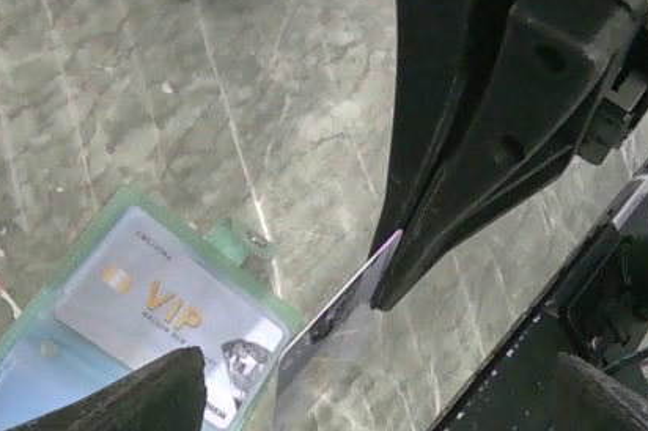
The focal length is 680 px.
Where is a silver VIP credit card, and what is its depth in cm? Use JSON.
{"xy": [343, 327], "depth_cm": 21.0}
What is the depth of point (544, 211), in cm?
49.3
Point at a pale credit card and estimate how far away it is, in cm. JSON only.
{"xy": [143, 301], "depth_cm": 28.8}
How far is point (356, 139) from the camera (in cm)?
39.4
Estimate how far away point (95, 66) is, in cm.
30.5
